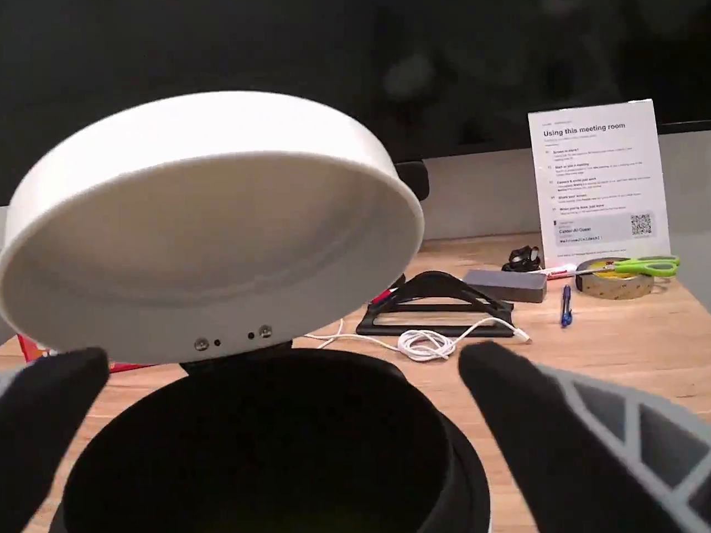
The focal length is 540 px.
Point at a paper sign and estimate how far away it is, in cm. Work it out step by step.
Position in the image: (597, 155)
Opposite edges: (537, 190), (662, 176)
Size in the image = sqrt((662 - 537)**2 + (190 - 176)**2) = 126 px
True size ~ 21.5 cm
Depth = focal length * true size / size in the image = 540 * 21.5 / 126 = 92.1 cm
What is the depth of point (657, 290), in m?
0.770
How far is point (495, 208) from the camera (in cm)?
111.2
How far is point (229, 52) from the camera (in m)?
1.038
